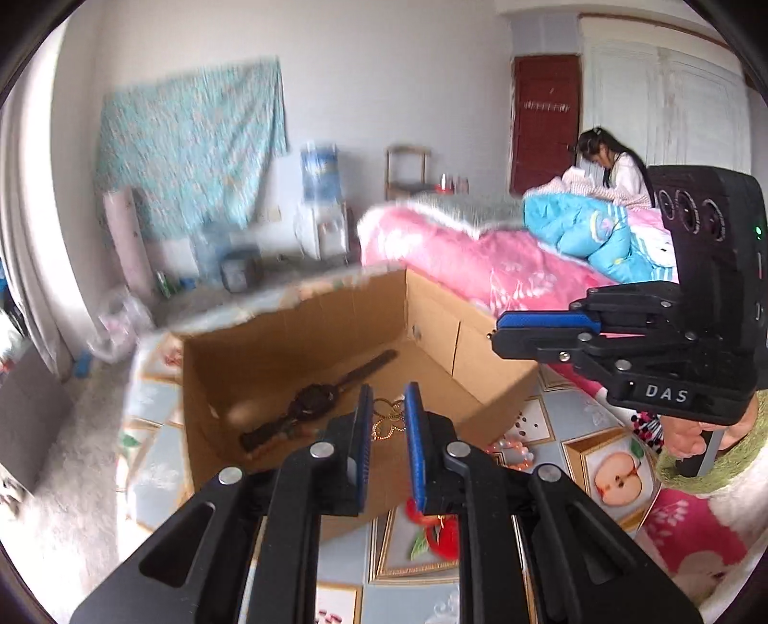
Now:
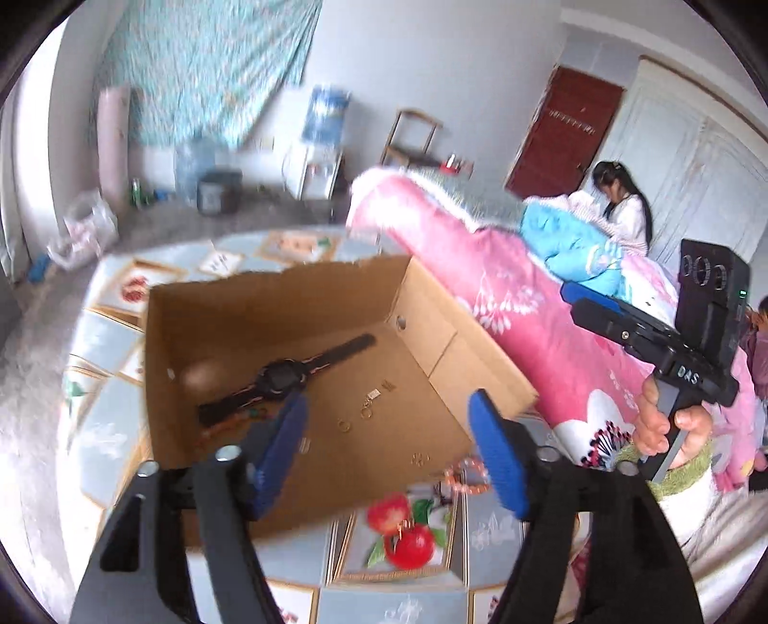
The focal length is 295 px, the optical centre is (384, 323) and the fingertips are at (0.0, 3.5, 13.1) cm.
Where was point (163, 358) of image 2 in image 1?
[203, 397]
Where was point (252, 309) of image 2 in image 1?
[277, 345]
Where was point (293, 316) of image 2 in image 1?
[316, 346]
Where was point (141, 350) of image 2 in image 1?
[181, 393]
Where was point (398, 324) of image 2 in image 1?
[414, 335]
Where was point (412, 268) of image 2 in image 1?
[411, 278]
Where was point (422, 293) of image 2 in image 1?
[426, 298]
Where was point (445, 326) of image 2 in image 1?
[450, 321]
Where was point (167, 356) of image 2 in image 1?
[207, 397]
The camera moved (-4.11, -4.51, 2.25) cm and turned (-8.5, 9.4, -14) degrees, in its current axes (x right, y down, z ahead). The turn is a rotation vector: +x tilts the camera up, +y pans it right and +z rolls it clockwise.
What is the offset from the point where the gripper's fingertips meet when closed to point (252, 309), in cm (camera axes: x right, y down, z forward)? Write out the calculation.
Same point in image 1: (277, 345)
Lens distortion: small
Corrected for the turn = (277, 345) rotated by (8.5, -9.4, 14) degrees = (221, 266)
Shift in y = 266 - 309 = -43 px
Pixels from centre = 266 - 323 = -57 px
Depth = (focal length * move down - pixels from centre * move ahead) / shift = (295 * (-4.51) - (-57) * 2.25) / (-43) = (-1330.45 - (-128.25)) / (-43) = -1202.2 / (-43) = 28.0 cm
Right of the camera: about -13.5 cm
Down from the camera: about -1.4 cm
Offset = (right, down, depth) - fingertips = (-13.5, -1.4, 28.0) - (0.0, 3.5, 13.1) = (-13.5, -4.9, 14.9) cm
Would the fingertips close on that exact spot? no
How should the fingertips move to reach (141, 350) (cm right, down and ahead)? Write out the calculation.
Same point in image 1: (181, 393)
Lens distortion: too large to triangulate
Depth by eye: about 15.6 cm
Right of the camera: about -17.2 cm
Down from the camera: about 1.9 cm
Offset = (right, down, depth) - fingertips = (-17.2, 1.9, 15.6) - (0.0, 3.5, 13.1) = (-17.2, -1.6, 2.5) cm
Would the fingertips close on that exact spot? no
